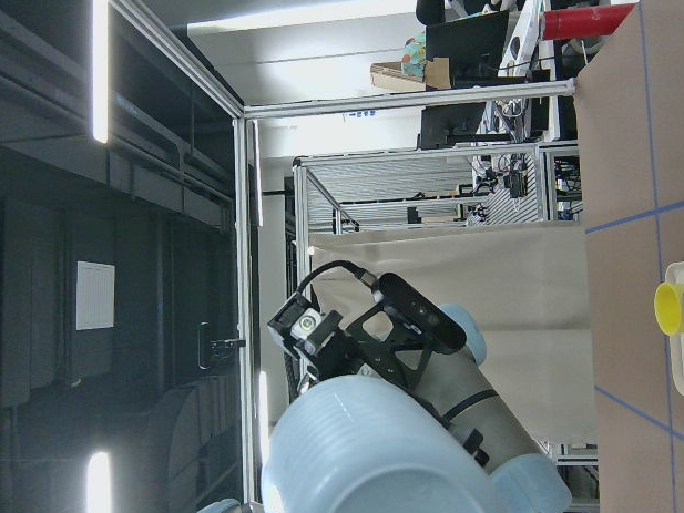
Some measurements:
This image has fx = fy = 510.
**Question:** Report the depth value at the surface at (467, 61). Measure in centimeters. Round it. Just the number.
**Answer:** 216

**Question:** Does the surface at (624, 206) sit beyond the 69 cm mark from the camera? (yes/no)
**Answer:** yes

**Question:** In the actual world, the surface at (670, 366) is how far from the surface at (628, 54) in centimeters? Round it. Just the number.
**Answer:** 61

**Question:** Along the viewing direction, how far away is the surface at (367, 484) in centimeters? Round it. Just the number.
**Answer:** 20

